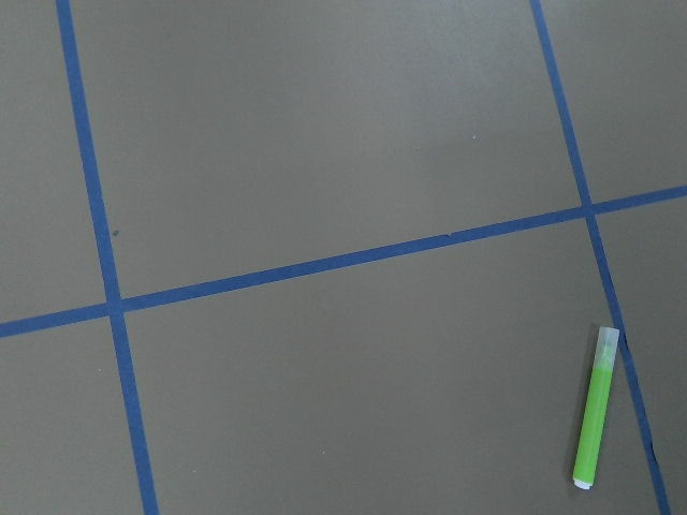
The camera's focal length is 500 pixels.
how far away is the spot at pixel column 514, row 377 from the camera in this shot
Tell me briefly.
42.1 centimetres or so.
Does the spot at pixel column 229, row 159 lie beyond 20 centimetres of the camera?
Yes.
Tell me if the spot at pixel column 479, row 304 is beyond 100 centimetres from the camera.
No.
What's the z-distance of the spot at pixel column 81, row 44 from the camera? Tell me briefly.
Approximately 39.3 centimetres.
Which is the more faraway one, the spot at pixel column 545, row 314 or the spot at pixel column 79, row 481? Tell me briefly.
The spot at pixel column 545, row 314.
